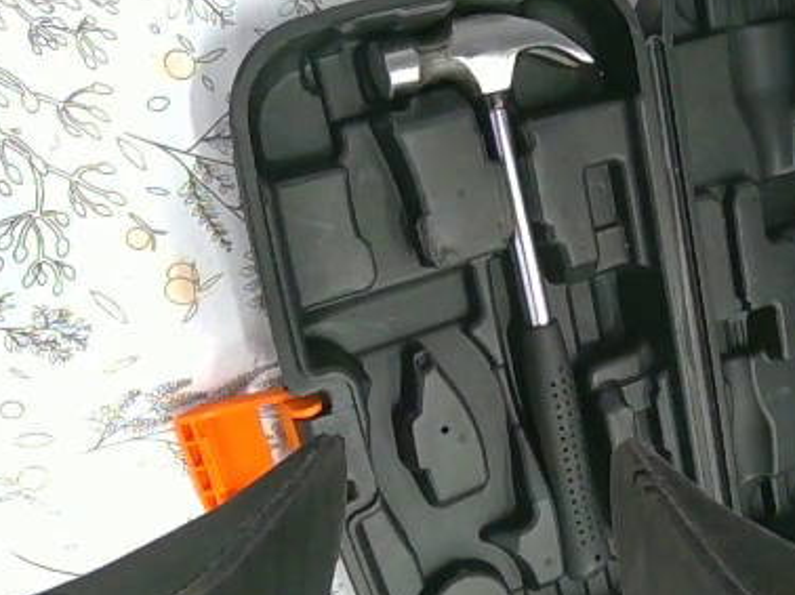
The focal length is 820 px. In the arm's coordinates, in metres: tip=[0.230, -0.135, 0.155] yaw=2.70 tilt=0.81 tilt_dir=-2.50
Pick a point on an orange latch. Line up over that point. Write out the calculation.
Orange latch: pixel (221, 436)
Going straight down, the gripper lands at: (313, 345)
Offset right in the image ≈ -0.026 m
Offset up in the image ≈ -0.031 m
Image right, in the arm's axes = (cos(yaw), sin(yaw)) = (cos(2.70), sin(2.70)) = (-0.904, 0.427)
Image up, in the arm's axes = (-sin(yaw), cos(yaw)) = (-0.427, -0.904)
Move = offset right × image right + offset up × image up = -0.026 × (-0.904, 0.427) + (-0.031) × (-0.427, -0.904) = (0.037, 0.017) m
Goal = tip + move = (0.230, -0.135) + (0.037, 0.017) = (0.267, -0.118) m
Length of the move = √(0.037² + 0.017²) = 0.041 m
Lined up before the move (within 0.02 m)? 0.041 ≥ 0.02, so no
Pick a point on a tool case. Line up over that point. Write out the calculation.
Tool case: pixel (745, 209)
Going straight down, the gripper lands at: (313, 345)
Offset right in the image ≈ 0.171 m
Offset up in the image ≈ 0.041 m
Image right, in the arm's axes = (cos(yaw), sin(yaw)) = (cos(2.70), sin(2.70)) = (-0.904, 0.427)
Image up, in the arm's axes = (-sin(yaw), cos(yaw)) = (-0.427, -0.904)
Move = offset right × image right + offset up × image up = 0.171 × (-0.904, 0.427) + 0.041 × (-0.427, -0.904) = (-0.172, 0.036) m
Goal = tip + move = (0.230, -0.135) + (-0.172, 0.036) = (0.058, -0.099) m
Length of the move = √((-0.172)² + 0.036²) = 0.176 m
Lined up before the move (within 0.02 m)? 0.176 ≥ 0.02, so no
